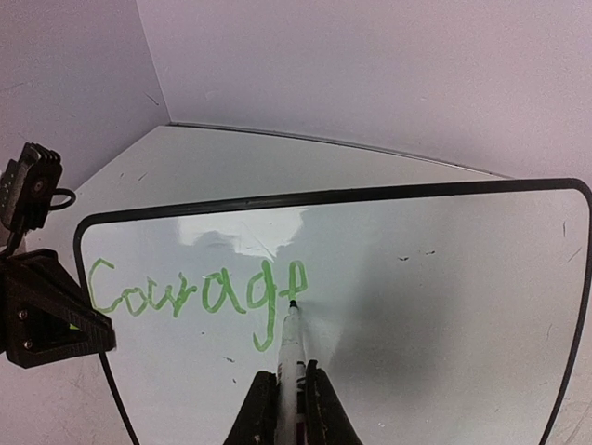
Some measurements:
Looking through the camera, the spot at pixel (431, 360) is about 14.5 cm away.
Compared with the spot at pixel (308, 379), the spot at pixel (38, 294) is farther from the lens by 5.7 cm.
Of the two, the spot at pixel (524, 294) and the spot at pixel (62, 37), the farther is the spot at pixel (62, 37).
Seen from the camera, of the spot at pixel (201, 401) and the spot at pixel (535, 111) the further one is the spot at pixel (535, 111).
